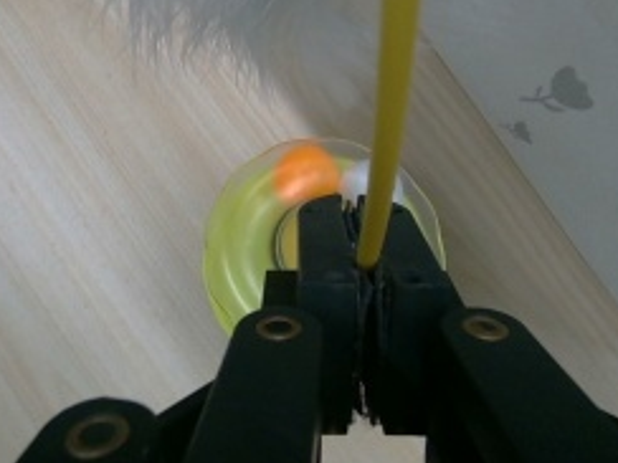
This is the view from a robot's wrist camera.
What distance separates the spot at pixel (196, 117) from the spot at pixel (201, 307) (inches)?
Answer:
3.8
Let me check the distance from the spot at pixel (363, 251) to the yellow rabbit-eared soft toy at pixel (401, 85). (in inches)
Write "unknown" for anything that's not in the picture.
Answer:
unknown
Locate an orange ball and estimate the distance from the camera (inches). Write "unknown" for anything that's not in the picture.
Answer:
(307, 170), 6.5 in
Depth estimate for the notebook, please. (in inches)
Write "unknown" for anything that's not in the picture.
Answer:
unknown
